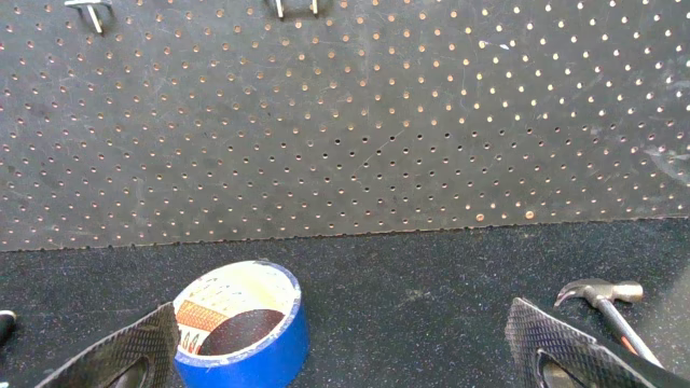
How far forward is the hammer, measured from the fingertips along where the gripper points in meters? 0.130
how far left or right do the fingers have to go to be in line with the pegboard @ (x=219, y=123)
Measure in meters. Positive means left. +0.120
need to line the fingers up with the hammer, which way, left or right? right
Distance between end-effector fingertips and the tape roll in meters? 0.212
